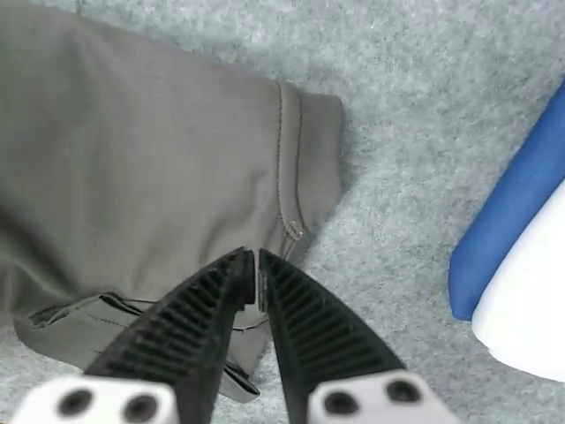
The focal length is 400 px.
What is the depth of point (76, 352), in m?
0.226
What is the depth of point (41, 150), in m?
0.182
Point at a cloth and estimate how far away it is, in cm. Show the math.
Pixel: (534, 172)
Endpoints: (493, 190), (533, 216)
Span in pixels = sqrt((533 - 493)^2 + (216 - 190)^2) = 48 px
True span ≈ 2.1 cm
Distance from the camera = focal length * true span / span in pixels = 400 * 2.1 / 48 = 17.5 cm
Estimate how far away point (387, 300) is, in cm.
21.3
